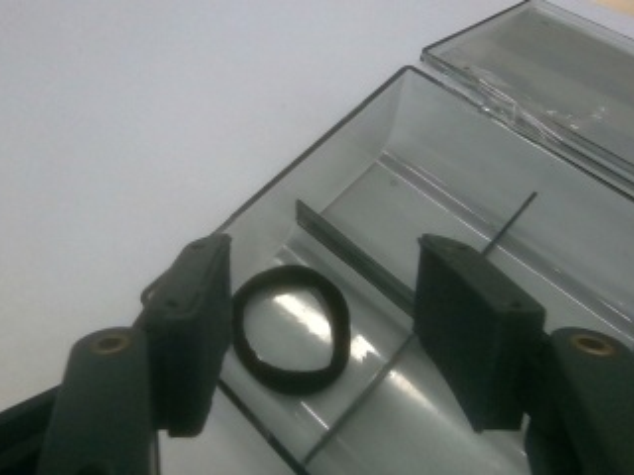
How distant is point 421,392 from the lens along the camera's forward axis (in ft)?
0.494

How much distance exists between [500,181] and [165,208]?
5.39 inches

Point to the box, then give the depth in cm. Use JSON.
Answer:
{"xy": [504, 226], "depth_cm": 17.5}

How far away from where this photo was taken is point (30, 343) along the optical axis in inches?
6.20

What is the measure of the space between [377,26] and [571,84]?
0.332 ft

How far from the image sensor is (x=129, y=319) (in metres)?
0.162

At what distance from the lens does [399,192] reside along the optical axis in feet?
0.608

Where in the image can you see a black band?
(294, 329)

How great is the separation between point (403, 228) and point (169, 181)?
10.5 centimetres

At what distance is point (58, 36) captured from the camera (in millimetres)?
234

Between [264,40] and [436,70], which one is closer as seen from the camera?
[436,70]

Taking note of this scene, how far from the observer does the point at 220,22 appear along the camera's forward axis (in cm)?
23.9

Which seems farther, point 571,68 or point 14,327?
point 571,68

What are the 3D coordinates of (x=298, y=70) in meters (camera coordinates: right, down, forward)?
(-0.010, -0.086, 0.222)

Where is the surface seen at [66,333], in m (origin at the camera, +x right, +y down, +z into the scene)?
(-0.097, 0.037, 0.159)

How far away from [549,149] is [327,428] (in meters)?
0.117

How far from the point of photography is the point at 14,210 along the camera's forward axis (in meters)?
0.184

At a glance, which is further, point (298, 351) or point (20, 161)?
point (20, 161)

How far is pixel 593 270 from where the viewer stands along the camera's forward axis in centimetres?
16.3
